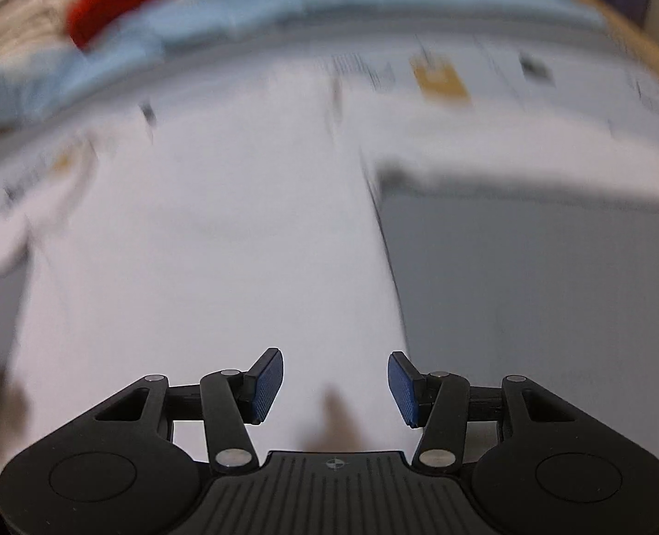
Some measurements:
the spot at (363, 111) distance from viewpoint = 38.1 cm
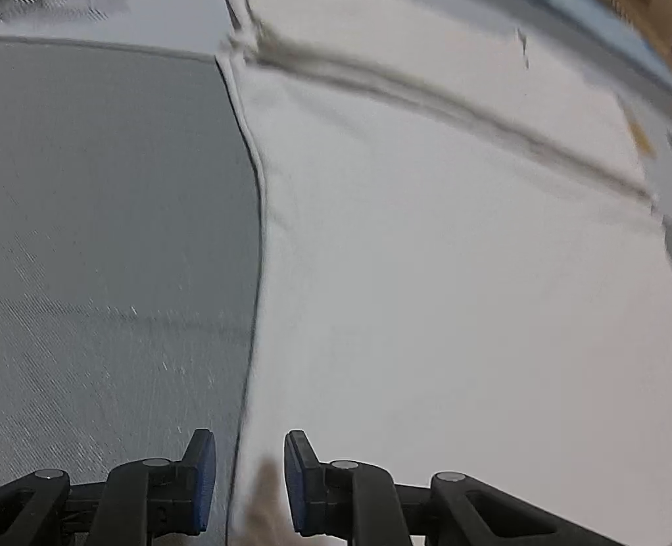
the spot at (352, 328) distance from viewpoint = 24.6 cm
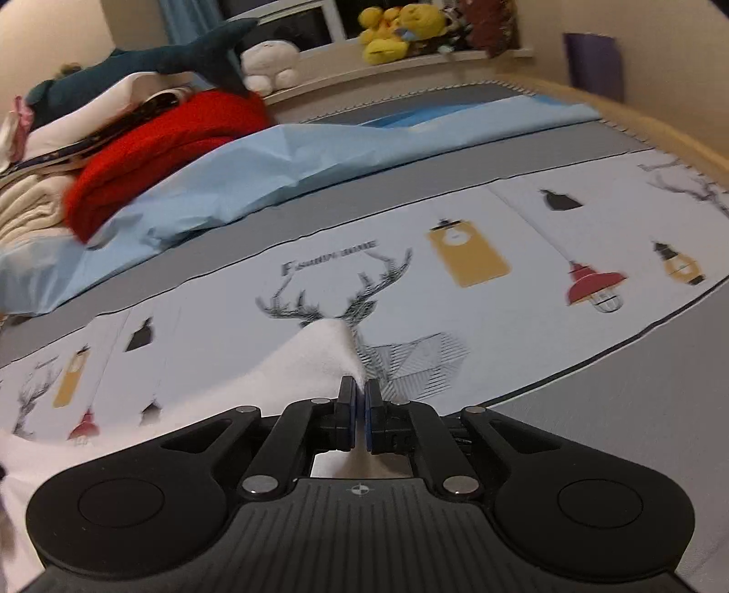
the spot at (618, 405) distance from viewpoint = 18.8 cm
